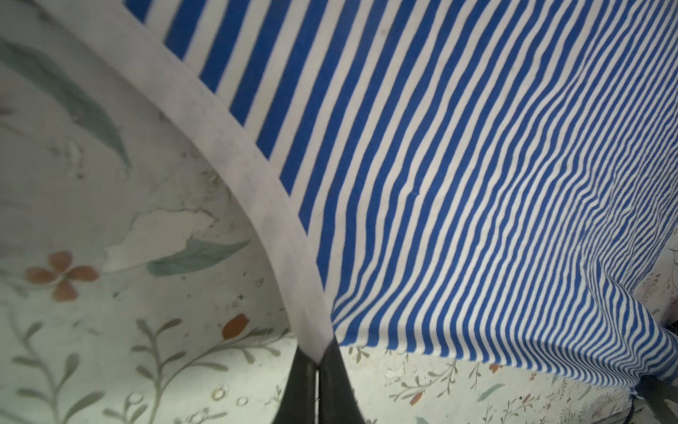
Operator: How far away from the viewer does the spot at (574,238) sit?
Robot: The camera is 164 mm from the spot at (574,238).
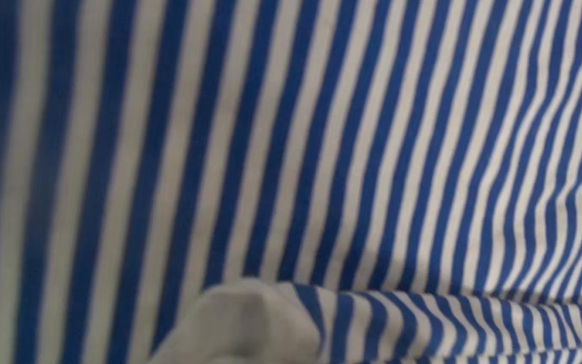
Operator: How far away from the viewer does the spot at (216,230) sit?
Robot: The camera is 94 mm from the spot at (216,230).
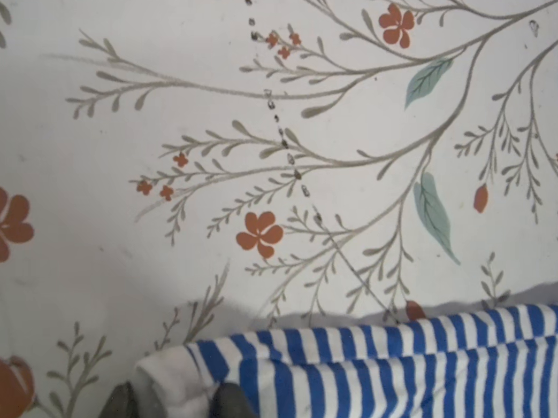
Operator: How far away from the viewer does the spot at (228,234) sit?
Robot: The camera is 110 mm from the spot at (228,234).
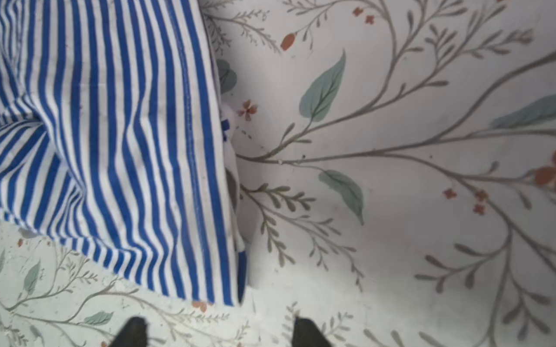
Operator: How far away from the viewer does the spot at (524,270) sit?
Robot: The camera is 130 mm from the spot at (524,270).
